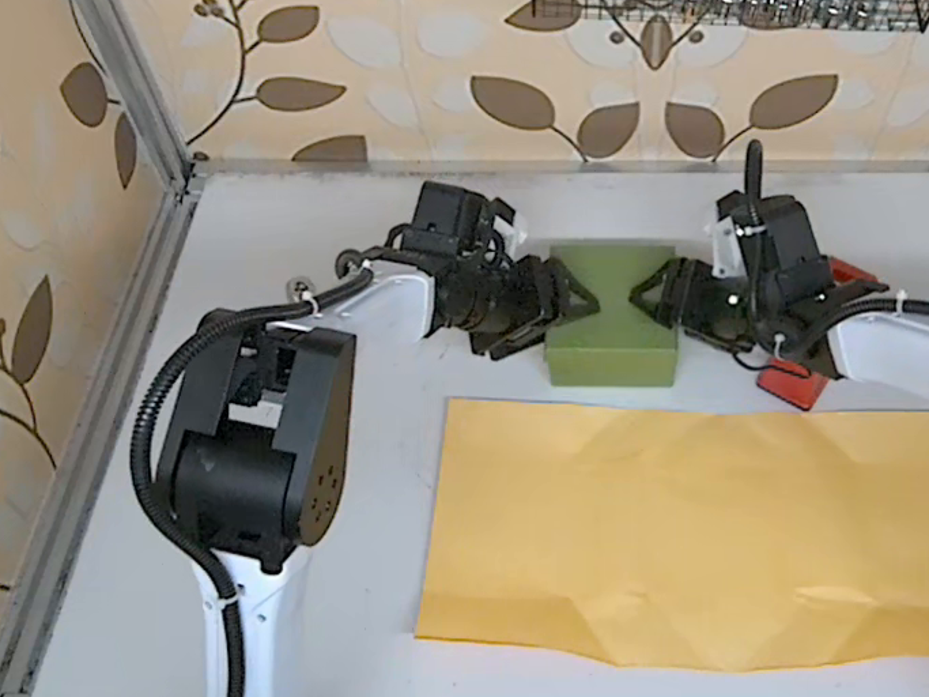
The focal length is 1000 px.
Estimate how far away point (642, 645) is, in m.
0.866
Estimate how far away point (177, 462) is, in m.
0.574
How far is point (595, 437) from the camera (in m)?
0.996
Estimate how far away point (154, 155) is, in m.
1.222
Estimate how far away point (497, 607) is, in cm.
89.7
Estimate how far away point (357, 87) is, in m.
1.175
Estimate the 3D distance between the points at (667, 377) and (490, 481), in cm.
20.8
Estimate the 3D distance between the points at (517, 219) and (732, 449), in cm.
31.1
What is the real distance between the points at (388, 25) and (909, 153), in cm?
64.6
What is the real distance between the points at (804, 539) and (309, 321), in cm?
52.8
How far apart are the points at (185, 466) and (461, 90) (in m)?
0.697
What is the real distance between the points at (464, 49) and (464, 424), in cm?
42.2
